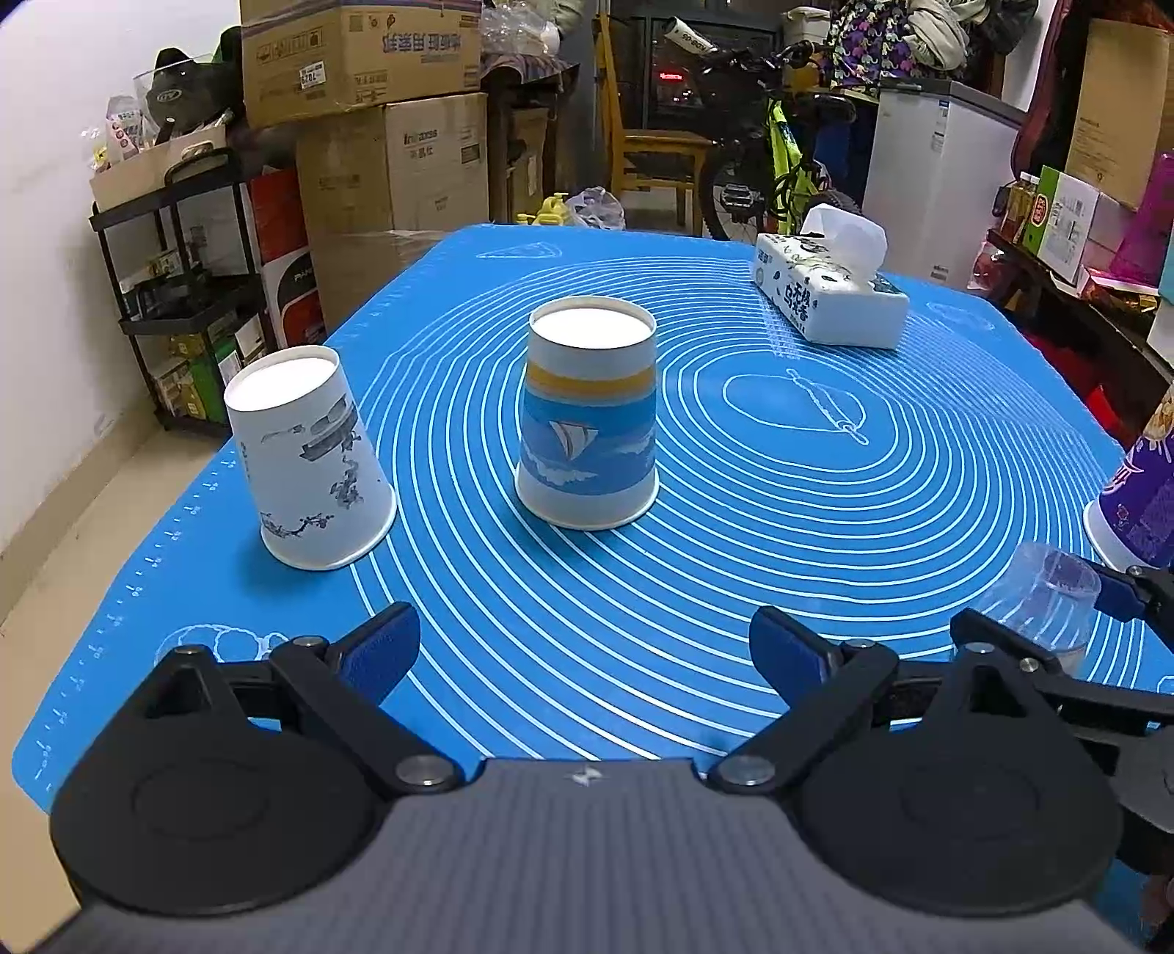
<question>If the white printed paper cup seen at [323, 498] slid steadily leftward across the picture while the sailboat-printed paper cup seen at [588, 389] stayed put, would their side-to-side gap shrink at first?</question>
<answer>no</answer>
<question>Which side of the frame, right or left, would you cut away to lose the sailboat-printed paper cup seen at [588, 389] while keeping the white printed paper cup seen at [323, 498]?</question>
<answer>right</answer>
